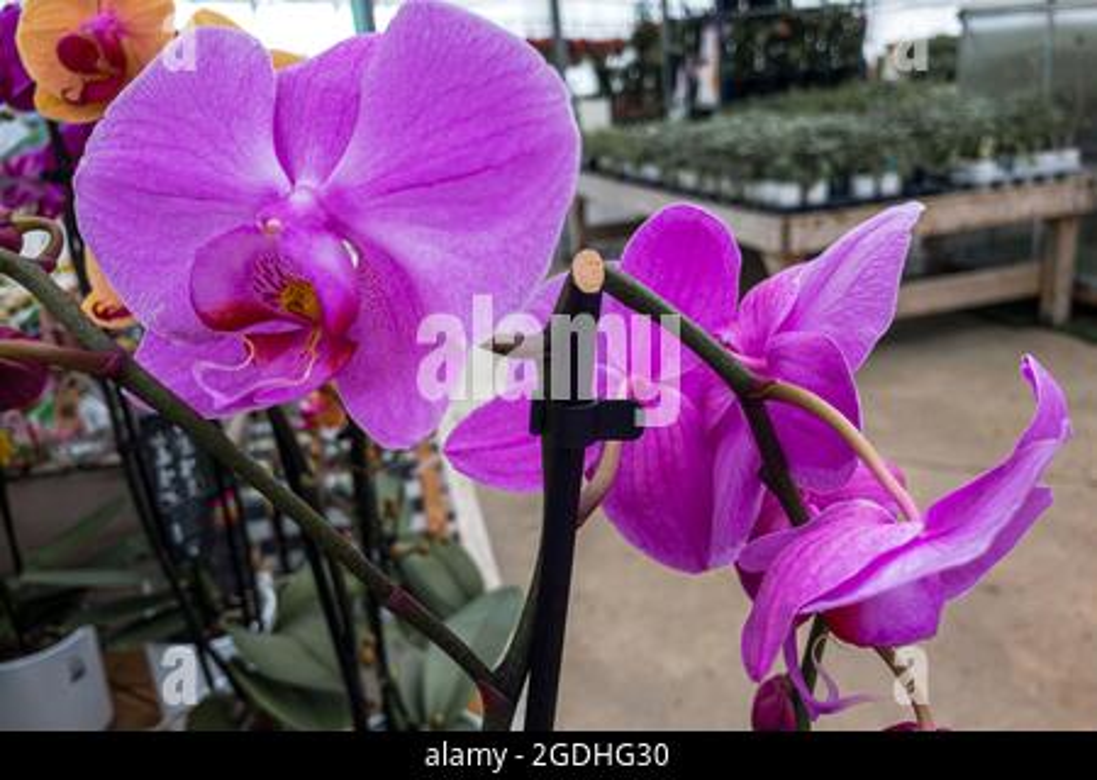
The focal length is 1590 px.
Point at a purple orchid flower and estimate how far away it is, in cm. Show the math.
Location: (710, 430)
Opposite edges: (505, 488), (920, 210)
Apparent span = √((920 − 505)² + (488 − 210)²) = 500 px
Actual span ≈ 9.6 cm
Depth = focal length × actual span ÷ apparent span = 1590 × 9.6 ÷ 500 = 30.5 cm
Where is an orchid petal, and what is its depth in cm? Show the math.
Location: (179, 171)
Opposite edges: (127, 305), (235, 32)
Apparent span = √((235 − 127)² + (305 − 32)²) = 294 px
Actual span ≈ 5.1 cm
Depth = focal length × actual span ÷ apparent span = 1590 × 5.1 ÷ 294 = 27.6 cm
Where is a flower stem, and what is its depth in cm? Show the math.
Location: (756, 422)
Opposite edges: (610, 266), (810, 730)
Apparent span = √((810 − 610)² + (730 − 266)²) = 505 px
Actual span ≈ 8.7 cm
Depth = focal length × actual span ÷ apparent span = 1590 × 8.7 ÷ 505 = 27.4 cm
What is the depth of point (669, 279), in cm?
30.6
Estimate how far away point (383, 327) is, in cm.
28.0
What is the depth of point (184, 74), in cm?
26.6
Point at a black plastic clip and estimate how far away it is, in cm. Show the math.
Location: (588, 422)
Opposite edges: (530, 422), (642, 420)
Apparent span = √((642 − 530)² + (422 − 420)²) = 112 px
Actual span ≈ 1.9 cm
Depth = focal length × actual span ÷ apparent span = 1590 × 1.9 ÷ 112 = 27.0 cm
